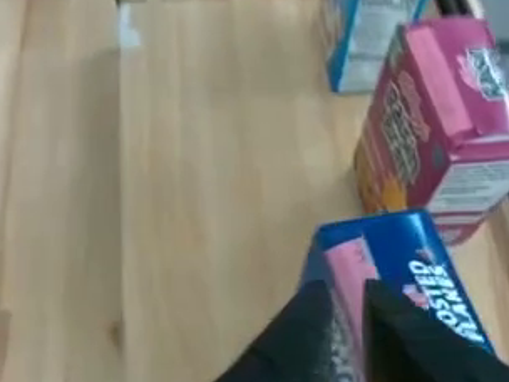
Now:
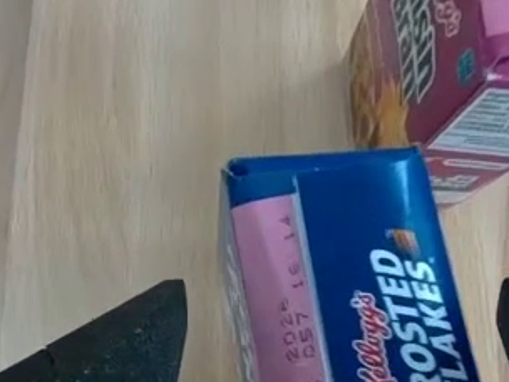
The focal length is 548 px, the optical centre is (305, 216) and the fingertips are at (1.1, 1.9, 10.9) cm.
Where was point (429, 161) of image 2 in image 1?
[429, 216]
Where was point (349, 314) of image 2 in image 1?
[403, 297]
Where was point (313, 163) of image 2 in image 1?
[363, 222]
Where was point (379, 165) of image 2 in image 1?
[404, 215]
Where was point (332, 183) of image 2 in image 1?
[381, 228]
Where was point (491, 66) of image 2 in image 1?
[452, 152]
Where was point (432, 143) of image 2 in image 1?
[427, 206]
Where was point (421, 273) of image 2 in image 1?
[438, 272]
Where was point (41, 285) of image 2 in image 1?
[152, 362]
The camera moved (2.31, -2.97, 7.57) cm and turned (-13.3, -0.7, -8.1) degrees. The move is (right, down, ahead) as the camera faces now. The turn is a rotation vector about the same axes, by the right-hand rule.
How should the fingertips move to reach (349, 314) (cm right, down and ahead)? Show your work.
Same point in image 1: (403, 297)
Lens distortion: small
With the camera's turn undone = (403, 297) rotated by (13.3, 0.7, 8.1) degrees = (406, 183)
Parallax in y = 183 − 314 = -131 px
Pixels from centre = 183 − 216 = -33 px
Depth = (focal length × move down − pixels from centre × move ahead) / parallax = (548 × (-2.97) − (-33) × 7.57) / (-131) = (-1627.56 − (-249.81)) / (-131) = -1377.75 / (-131) = 10.5 cm
Right of the camera = (x − centre x) × depth / focal length = (349 − 305) × 10.5 / 548 = 0.8 cm
Down from the camera = (y − centre y) × depth / focal length = (314 − 216) × 10.5 / 548 = 1.9 cm
Offset = (right, down, depth) − fingertips = (0.8, 1.9, 10.5) − (1.1, 1.9, 10.9) = (-0.3, 0.0, -0.4) cm
If I closed now, would that point be between the fingertips? yes
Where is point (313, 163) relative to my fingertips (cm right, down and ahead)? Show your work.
Same point in image 1: (363, 222)
Lens distortion: small
With the camera's turn undone = (363, 222) rotated by (13.3, 0.7, 8.1) degrees = (379, 102)
Parallax in x = 379 − 313 = 66 px
Pixels from centre = 379 − 305 = 74 px
Depth = (focal length × move right − pixels from centre × move ahead) / parallax = (548 × 2.31 − 74 × 7.57) / 66 = (1265.88 − 560.18) / 66 = 705.7 / 66 = 10.7 cm
Right of the camera = (x − centre x) × depth / focal length = (313 − 305) × 10.7 / 548 = 0.2 cm
Down from the camera = (y − centre y) × depth / focal length = (163 − 216) × 10.7 / 548 = -1.0 cm
Offset = (right, down, depth) − fingertips = (0.2, -1.0, 10.7) − (1.1, 1.9, 10.9) = (-0.9, -2.9, -0.2) cm
If I closed now, would that point be between the fingertips? no
